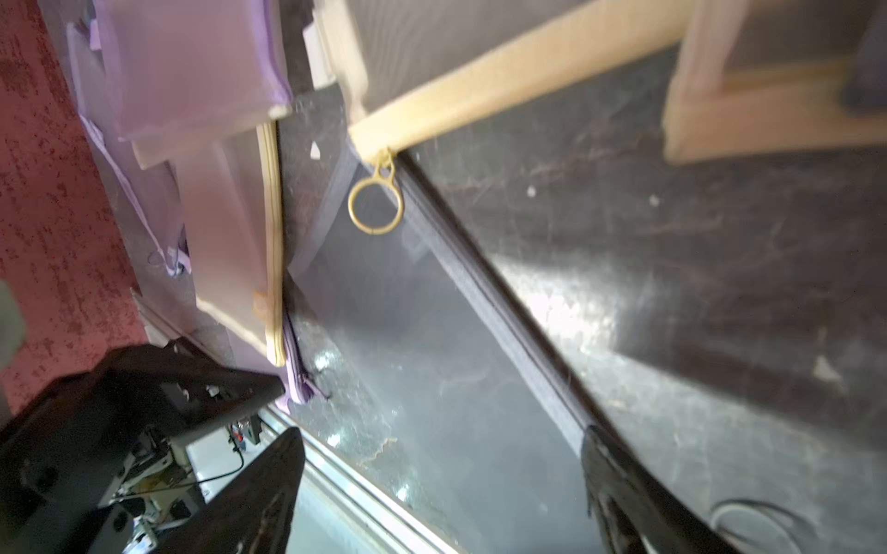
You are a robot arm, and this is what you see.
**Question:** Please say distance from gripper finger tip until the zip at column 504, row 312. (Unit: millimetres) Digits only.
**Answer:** 61

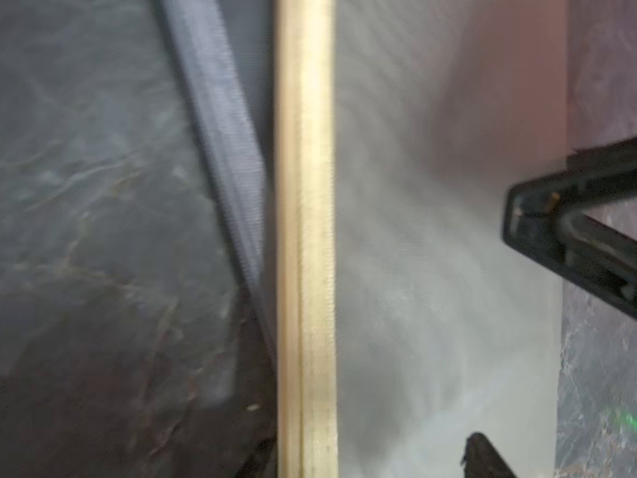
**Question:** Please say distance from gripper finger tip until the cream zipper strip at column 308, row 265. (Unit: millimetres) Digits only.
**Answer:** 50

